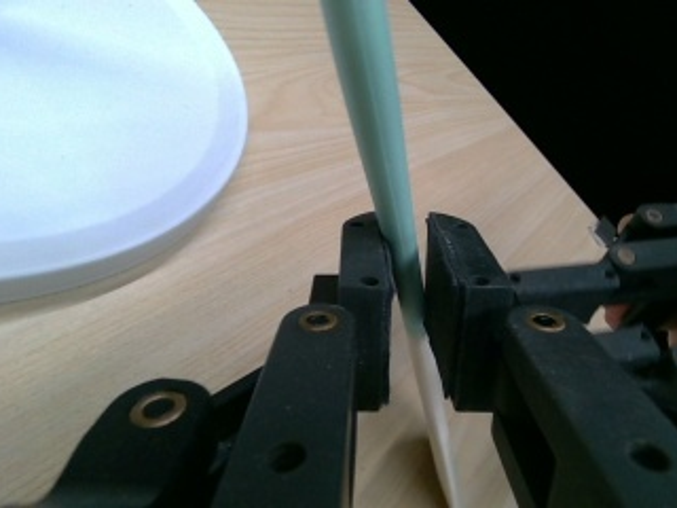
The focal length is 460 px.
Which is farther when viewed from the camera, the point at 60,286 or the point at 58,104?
the point at 58,104

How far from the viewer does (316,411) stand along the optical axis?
57 mm

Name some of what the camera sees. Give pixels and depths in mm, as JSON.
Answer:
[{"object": "handle", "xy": [375, 128], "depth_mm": 77}]

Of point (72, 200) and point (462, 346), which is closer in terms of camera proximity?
point (462, 346)

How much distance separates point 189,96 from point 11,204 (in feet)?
0.281

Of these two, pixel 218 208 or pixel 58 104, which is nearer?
pixel 58 104

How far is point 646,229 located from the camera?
0.135m

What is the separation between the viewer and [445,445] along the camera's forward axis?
0.148m

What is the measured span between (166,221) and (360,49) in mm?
112

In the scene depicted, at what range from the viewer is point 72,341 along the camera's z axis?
135 millimetres

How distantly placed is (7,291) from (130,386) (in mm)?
41

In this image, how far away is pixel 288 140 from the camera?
235 millimetres

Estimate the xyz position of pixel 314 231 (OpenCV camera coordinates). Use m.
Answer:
(-0.011, -0.010, 0.211)

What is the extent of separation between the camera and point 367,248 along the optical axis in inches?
3.71

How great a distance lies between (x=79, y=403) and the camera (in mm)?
128

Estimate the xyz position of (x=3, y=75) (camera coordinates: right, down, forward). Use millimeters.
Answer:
(-109, -58, 156)

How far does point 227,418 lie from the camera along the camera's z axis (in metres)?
0.069

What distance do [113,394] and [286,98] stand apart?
177 mm
